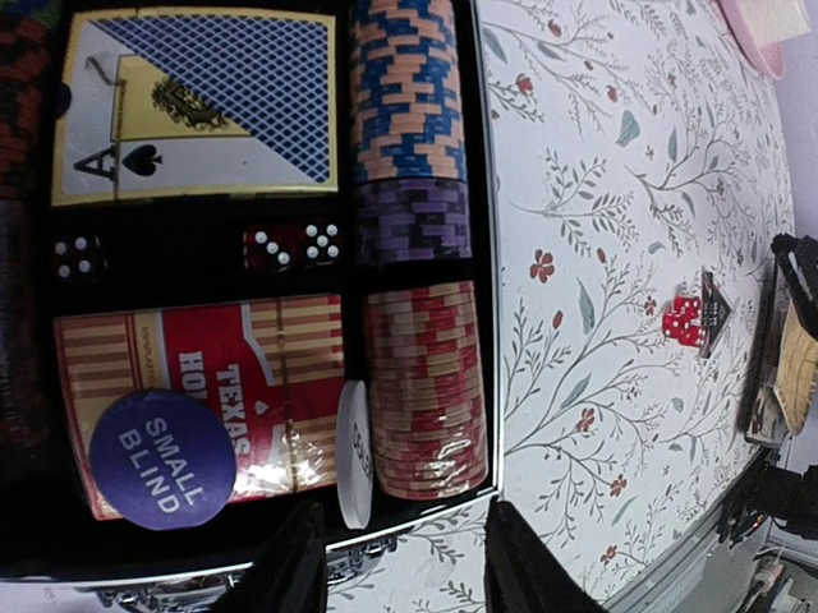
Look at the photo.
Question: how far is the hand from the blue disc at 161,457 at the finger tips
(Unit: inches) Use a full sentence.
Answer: Measured at the fingertips, my distance to the blue disc at 161,457 is 2.9 inches.

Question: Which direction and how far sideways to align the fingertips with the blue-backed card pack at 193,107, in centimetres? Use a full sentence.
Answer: Measured sideways from the fingers, the position of the blue-backed card pack at 193,107 is 6.3 centimetres left.

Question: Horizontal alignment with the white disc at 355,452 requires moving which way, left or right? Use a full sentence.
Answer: Relative to my fingers, the white disc at 355,452 is on my left.

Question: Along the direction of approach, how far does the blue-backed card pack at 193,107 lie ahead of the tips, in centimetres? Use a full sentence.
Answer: Counting only the direction the gripper points, the blue-backed card pack at 193,107 is ahead of the jaw tips by 6.2 centimetres.

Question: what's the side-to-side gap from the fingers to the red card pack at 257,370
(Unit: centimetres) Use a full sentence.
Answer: Taken left-right from the claw, the red card pack at 257,370 is located 4.5 centimetres left.

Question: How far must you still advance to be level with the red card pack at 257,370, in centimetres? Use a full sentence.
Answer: Only counting the approach direction, the red card pack at 257,370 is forward of the fingertip plane by 4.2 centimetres.

